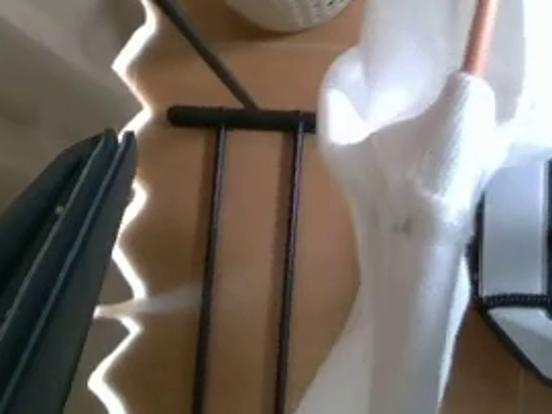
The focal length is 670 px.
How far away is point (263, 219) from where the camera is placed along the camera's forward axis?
4.486 feet

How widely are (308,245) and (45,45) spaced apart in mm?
617

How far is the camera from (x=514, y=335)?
1.01m

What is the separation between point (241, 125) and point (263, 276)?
12.32 inches

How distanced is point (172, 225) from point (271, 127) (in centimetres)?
29.2

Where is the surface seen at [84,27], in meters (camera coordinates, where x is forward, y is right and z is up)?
(1.279, -0.362, 0.344)

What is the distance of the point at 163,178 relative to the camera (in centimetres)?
142.7

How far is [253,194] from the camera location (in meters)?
1.38

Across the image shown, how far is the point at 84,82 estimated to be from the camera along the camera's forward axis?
3.788 feet

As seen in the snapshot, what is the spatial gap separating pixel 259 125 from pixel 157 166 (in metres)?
0.24

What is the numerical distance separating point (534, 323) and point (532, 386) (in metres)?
0.32

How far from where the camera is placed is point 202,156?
141.3cm

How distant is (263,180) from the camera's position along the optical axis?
1377 mm

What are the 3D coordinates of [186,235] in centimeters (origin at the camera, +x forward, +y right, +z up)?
(140.0, -18.3, -5.6)

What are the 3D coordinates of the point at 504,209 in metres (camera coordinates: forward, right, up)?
(1.040, 0.365, -0.002)

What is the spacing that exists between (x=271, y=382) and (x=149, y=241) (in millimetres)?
384

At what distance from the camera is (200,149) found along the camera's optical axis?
4.646ft

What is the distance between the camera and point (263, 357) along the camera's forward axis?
133.6 cm
